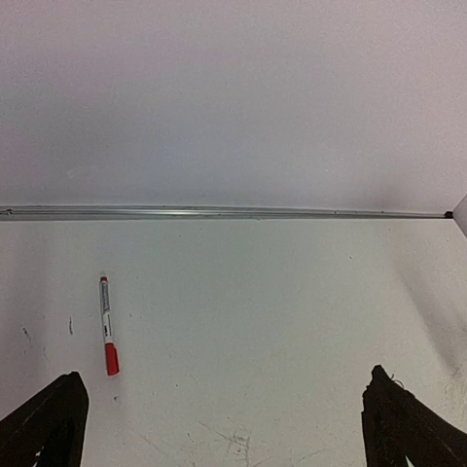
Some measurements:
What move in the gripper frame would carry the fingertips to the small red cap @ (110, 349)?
145 mm left, 213 mm down, 212 mm forward.
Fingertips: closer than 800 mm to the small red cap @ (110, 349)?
Yes.
